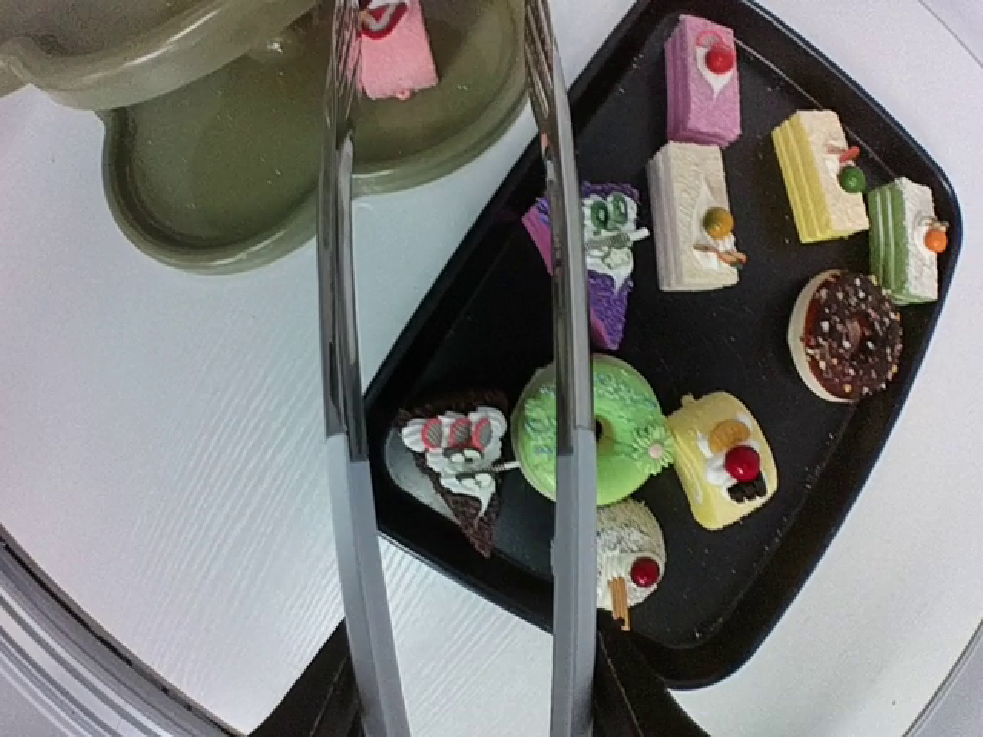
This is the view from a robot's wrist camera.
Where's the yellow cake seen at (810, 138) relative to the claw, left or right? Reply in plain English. I'm going with right.
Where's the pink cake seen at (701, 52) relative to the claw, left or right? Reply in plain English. I'm going with right.
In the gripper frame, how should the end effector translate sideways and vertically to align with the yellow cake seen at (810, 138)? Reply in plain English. The gripper should go 16.8 centimetres to the right and 9.7 centimetres up.
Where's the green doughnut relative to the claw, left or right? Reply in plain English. I'm going with right.
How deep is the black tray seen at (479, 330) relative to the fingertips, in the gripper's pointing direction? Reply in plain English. Around 16.8 centimetres to go.
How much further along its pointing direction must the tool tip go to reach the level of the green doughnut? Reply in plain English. That'd be 11.7 centimetres.
